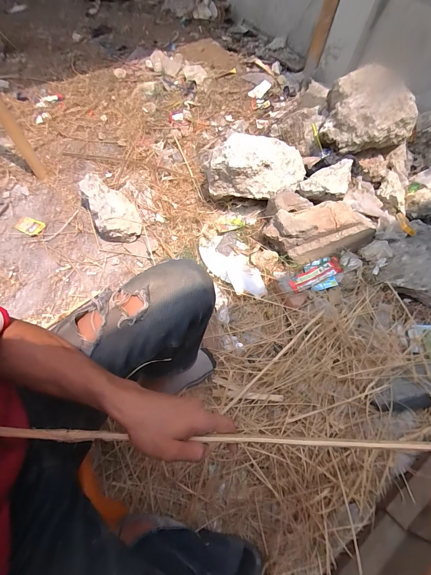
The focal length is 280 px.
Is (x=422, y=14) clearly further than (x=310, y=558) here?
Yes

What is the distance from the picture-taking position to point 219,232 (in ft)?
3.50

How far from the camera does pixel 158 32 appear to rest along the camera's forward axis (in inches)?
66.42

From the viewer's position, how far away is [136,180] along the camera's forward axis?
1.17 meters

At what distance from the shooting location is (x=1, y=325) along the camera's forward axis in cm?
36.7

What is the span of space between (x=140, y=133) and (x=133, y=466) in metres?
1.32

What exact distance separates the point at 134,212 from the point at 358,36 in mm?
1349

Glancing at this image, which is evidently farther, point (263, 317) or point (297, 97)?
point (297, 97)

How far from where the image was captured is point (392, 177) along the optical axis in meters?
1.08

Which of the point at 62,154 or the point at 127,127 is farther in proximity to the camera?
the point at 127,127

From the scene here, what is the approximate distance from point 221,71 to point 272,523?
1955 mm

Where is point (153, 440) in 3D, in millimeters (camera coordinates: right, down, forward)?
(-70, 173, 312)

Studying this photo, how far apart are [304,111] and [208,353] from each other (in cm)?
111.9

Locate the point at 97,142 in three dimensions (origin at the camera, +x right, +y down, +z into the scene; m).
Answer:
(-0.537, -0.662, 1.257)

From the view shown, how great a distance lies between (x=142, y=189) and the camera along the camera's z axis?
115.1 centimetres

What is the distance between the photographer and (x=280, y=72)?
151.1 centimetres

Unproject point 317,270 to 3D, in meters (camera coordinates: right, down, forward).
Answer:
(0.360, -0.060, 0.969)

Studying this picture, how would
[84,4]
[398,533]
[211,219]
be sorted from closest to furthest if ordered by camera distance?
1. [398,533]
2. [211,219]
3. [84,4]

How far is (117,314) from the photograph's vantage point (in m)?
0.39

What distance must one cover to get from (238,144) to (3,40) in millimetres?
1476

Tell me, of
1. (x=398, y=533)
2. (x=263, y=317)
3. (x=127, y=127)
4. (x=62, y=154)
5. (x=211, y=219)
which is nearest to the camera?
(x=398, y=533)

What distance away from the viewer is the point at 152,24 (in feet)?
5.51

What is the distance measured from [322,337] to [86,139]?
51.37 inches
